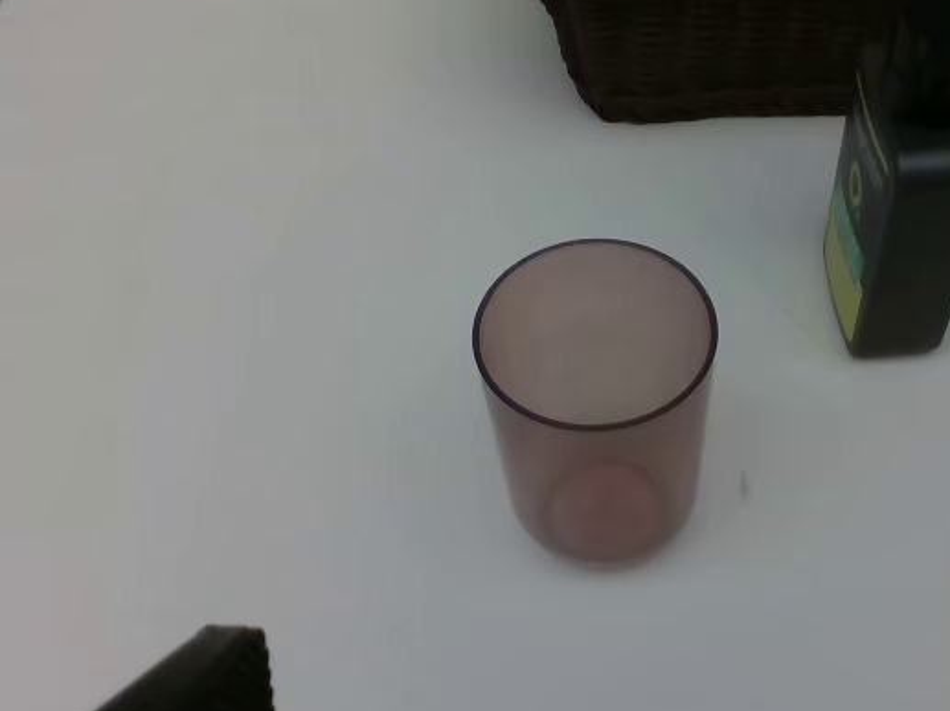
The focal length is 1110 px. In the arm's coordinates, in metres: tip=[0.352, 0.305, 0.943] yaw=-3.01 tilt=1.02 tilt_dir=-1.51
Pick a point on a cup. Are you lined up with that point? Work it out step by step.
Cup: pixel (598, 440)
Going straight down, the gripper lands: below the image
Error right in the image ≈ 0.014 m
Error up in the image ≈ 0.122 m
Image right, in the arm's axes = (cos(yaw), sin(yaw)) = (cos(-3.01), sin(-3.01)) = (-0.991, -0.131)
Image up, in the arm's axes = (-sin(yaw), cos(yaw)) = (0.131, -0.991)
Move = error right × image right + error up × image up = 0.014 × (-0.991, -0.131) + 0.122 × (0.131, -0.991) = (0.002, -0.123) m
New position = tip + move = (0.352, 0.305) + (0.002, -0.123) = (0.354, 0.182) m
Length of the move = √(0.002² + (-0.123)²) = 0.123 m
Lined up (within 0.02 m)? 0.123 ≥ 0.02, so no
